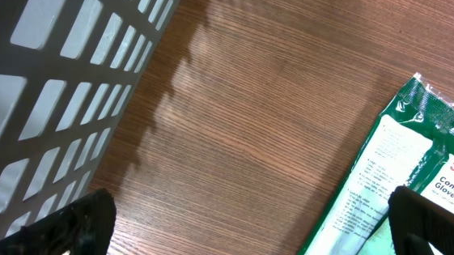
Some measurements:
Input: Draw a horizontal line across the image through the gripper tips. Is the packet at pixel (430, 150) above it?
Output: Yes
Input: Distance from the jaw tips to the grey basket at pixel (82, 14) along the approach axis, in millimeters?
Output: 38 millimeters
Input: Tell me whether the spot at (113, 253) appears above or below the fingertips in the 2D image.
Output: Below
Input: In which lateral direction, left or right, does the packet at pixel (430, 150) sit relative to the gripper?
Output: Right
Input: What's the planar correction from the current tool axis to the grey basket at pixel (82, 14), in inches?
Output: 2.6 inches left, then 2.4 inches up
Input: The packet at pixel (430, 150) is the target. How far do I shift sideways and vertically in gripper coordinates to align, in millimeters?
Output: 167 millimeters right, then 69 millimeters down
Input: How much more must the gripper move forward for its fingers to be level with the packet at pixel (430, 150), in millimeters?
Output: 131 millimeters
